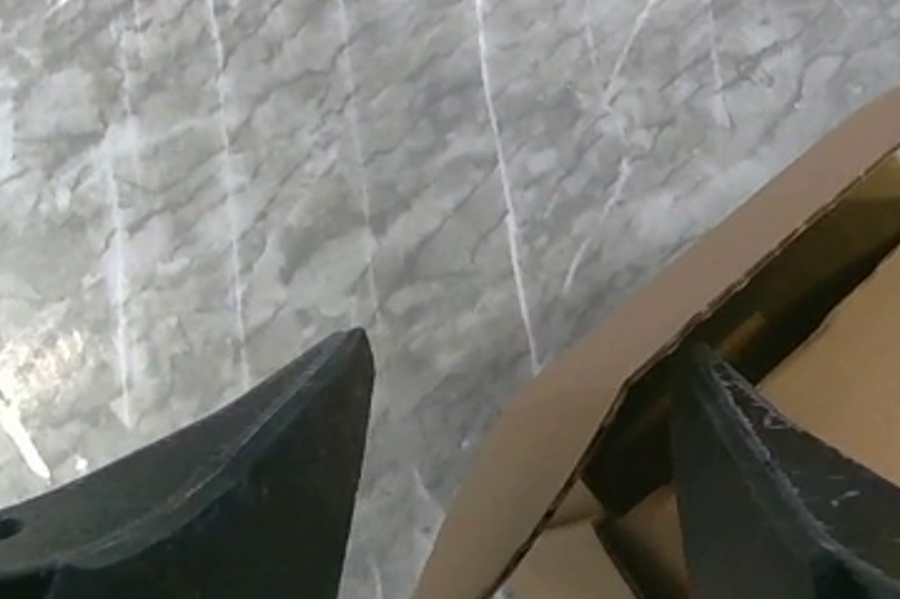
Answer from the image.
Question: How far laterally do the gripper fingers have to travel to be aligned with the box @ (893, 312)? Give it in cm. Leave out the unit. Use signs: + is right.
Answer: +7.0

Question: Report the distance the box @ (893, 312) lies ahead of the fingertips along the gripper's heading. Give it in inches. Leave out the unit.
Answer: 1.2

